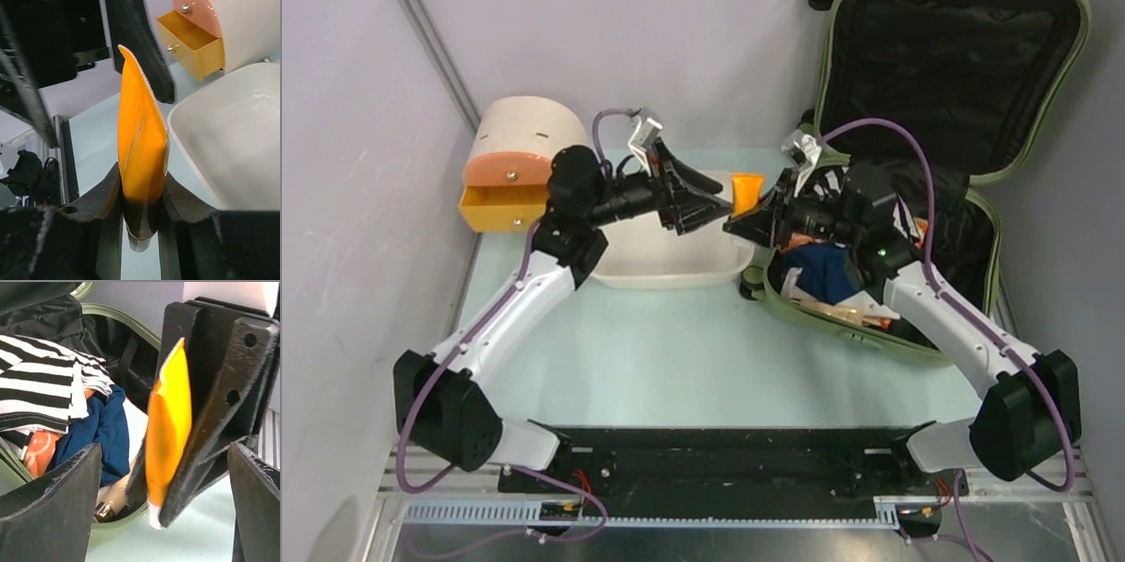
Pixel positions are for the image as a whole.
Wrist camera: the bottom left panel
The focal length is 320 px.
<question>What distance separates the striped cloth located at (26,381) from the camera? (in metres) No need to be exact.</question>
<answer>Roughly 0.46 metres.</answer>
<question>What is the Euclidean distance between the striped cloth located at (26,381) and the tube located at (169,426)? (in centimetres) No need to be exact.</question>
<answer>Approximately 37 centimetres.</answer>
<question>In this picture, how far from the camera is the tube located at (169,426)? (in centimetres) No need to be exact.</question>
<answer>Close to 16 centimetres.</answer>
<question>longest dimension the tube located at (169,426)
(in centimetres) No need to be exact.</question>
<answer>That's around 10 centimetres.</answer>
